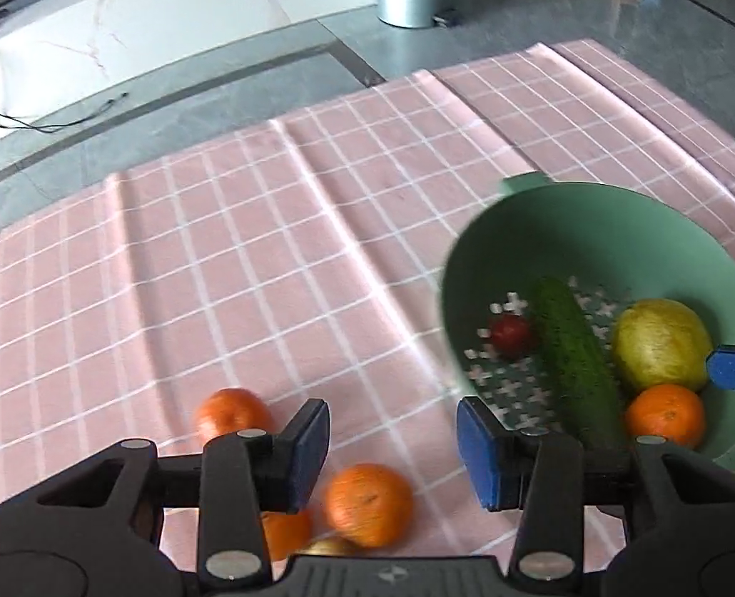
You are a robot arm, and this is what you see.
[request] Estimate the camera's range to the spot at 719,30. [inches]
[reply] The estimated depth of the spot at 719,30 from the camera is 60.3in.
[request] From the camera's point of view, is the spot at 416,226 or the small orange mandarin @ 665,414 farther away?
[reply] Of the small orange mandarin @ 665,414 and the spot at 416,226, the one sitting further away is the spot at 416,226.
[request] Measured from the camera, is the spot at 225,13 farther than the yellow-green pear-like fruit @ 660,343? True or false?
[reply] True
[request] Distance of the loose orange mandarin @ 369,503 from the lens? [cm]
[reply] The loose orange mandarin @ 369,503 appears at a camera distance of 25.1cm.
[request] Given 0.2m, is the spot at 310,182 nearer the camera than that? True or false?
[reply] False
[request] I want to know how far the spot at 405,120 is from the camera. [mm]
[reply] In this image, the depth of the spot at 405,120 is roughly 495mm.
